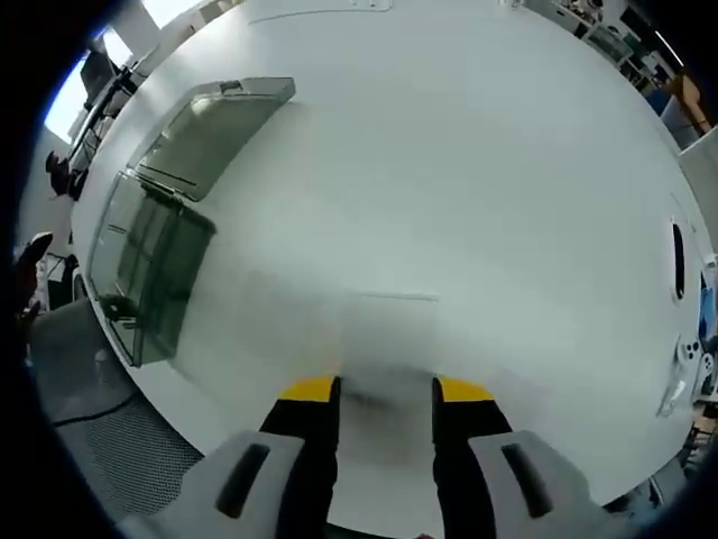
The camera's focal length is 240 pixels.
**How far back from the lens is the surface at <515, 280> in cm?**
13.0 cm.

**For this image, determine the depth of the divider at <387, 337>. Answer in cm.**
12.8 cm.

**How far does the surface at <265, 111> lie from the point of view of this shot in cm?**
12.8 cm.

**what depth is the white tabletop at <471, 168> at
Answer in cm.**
14.0 cm.

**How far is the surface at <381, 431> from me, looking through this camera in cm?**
12.0 cm.

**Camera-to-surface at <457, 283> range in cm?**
13.1 cm.

